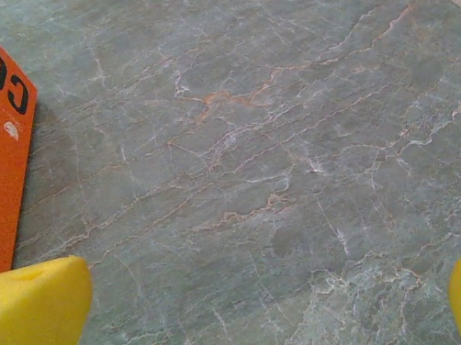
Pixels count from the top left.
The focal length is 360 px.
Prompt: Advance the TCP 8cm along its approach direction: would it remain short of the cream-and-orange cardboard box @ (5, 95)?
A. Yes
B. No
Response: A

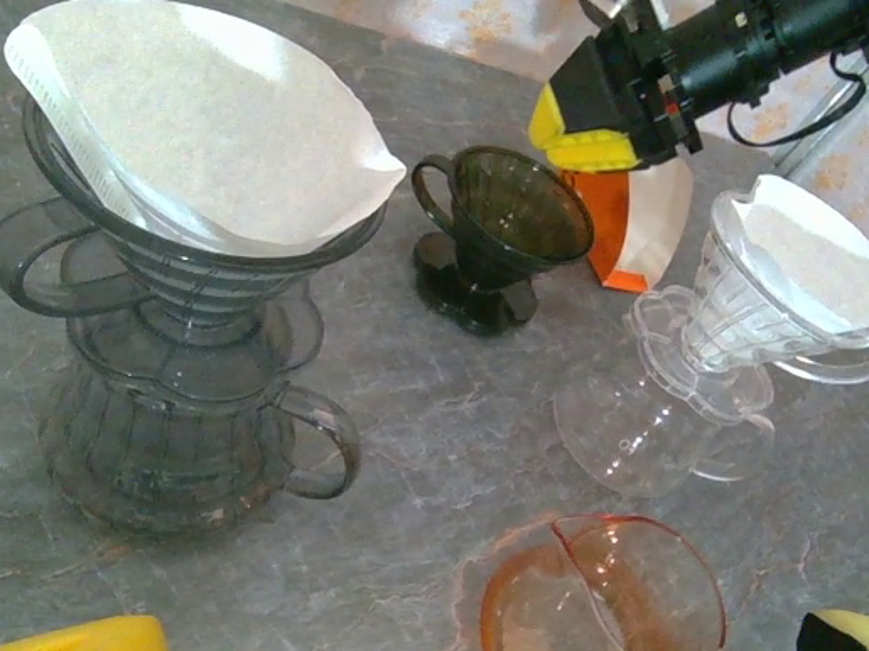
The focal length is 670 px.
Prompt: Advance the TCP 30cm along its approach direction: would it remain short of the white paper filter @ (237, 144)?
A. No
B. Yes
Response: A

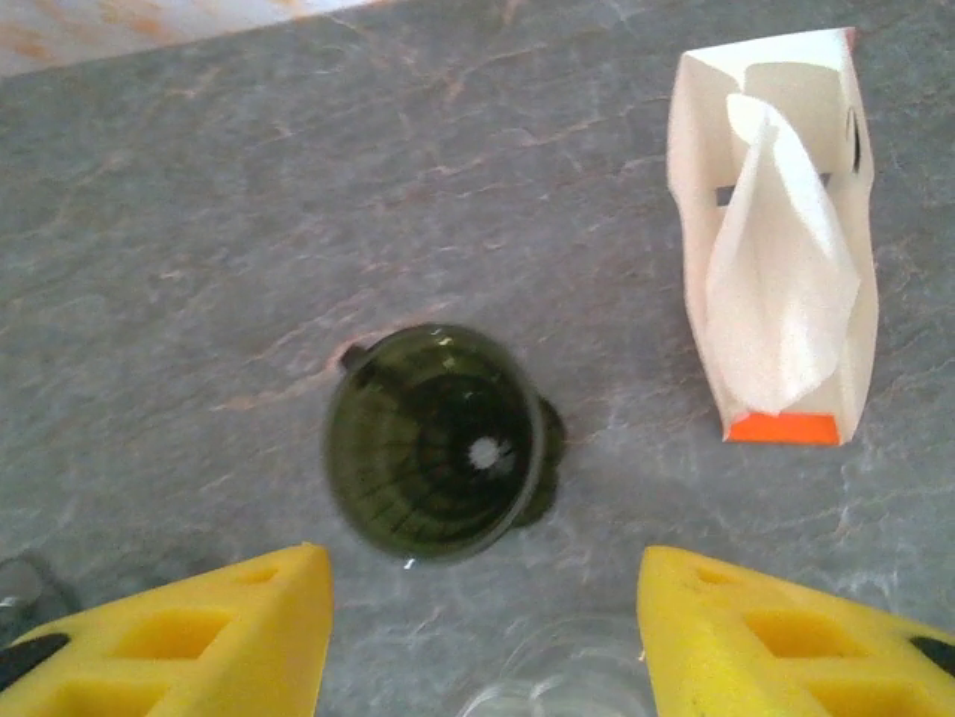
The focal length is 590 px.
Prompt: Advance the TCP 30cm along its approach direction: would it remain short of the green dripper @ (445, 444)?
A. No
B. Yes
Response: A

